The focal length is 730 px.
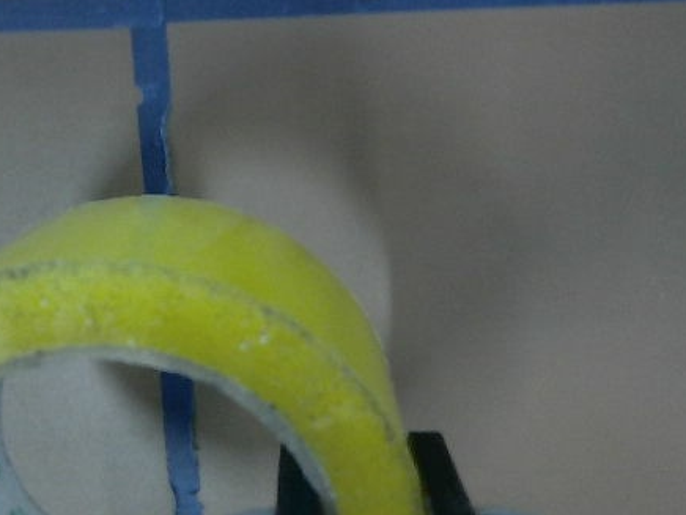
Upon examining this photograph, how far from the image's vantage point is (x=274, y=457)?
22.7 centimetres

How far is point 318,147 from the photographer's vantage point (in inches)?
7.89

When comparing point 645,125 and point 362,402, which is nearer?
point 362,402

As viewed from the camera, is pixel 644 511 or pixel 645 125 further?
pixel 644 511

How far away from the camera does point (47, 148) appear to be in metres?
0.201

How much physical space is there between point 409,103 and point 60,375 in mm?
131

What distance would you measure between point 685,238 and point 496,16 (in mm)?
81

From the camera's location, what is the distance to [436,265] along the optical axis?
209 millimetres

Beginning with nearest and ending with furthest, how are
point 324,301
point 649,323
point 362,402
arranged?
1. point 362,402
2. point 324,301
3. point 649,323

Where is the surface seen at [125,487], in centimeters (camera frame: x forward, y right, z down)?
(22.9, -6.8, 7.2)

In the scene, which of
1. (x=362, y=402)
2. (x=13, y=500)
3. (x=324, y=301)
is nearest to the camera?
(x=362, y=402)

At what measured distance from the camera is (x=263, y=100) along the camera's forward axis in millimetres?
197

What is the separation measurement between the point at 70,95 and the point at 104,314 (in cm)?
10.4

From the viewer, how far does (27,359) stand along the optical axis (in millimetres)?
120

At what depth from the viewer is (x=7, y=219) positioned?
0.679 feet

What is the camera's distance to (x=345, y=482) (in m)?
0.126

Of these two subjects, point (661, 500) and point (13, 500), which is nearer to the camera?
point (13, 500)

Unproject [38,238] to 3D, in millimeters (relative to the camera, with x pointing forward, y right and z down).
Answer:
(144, -61, -4)

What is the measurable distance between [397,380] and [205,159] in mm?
85

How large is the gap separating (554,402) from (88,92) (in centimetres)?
16.0

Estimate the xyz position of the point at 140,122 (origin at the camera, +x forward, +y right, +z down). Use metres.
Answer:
(0.199, -0.056, -0.038)

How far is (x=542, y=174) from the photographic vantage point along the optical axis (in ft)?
0.662

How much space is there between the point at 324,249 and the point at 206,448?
0.073m
